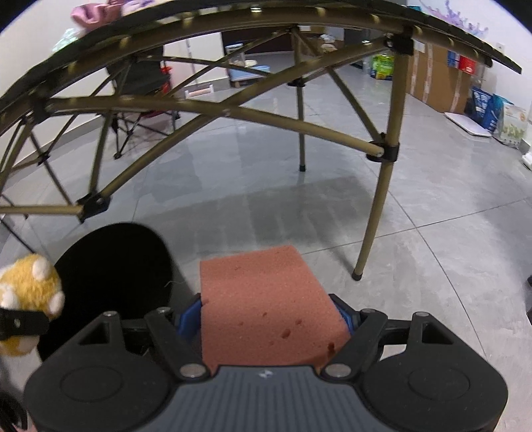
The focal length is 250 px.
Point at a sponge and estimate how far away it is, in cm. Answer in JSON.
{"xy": [266, 312], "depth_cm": 11.3}
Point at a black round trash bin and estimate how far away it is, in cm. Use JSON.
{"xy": [120, 267], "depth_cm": 33.3}
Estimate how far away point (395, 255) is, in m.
0.548
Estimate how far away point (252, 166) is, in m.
0.826
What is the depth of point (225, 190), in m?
0.753
